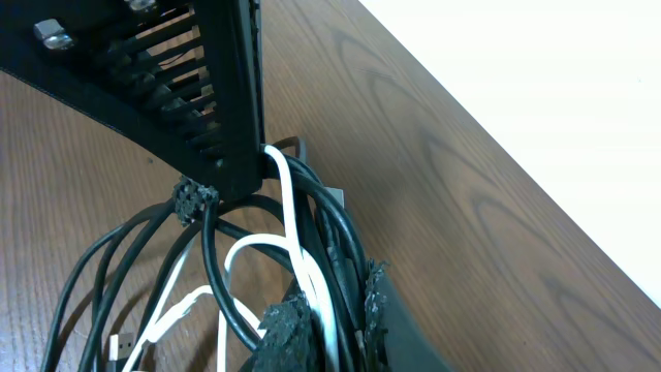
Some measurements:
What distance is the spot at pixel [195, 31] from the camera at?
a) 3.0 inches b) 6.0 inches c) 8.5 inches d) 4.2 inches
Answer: a)
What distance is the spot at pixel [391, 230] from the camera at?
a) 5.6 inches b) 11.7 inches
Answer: b)
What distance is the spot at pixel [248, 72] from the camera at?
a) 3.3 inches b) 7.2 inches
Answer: a)
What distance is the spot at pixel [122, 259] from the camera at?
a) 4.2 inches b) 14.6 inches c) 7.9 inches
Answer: c)
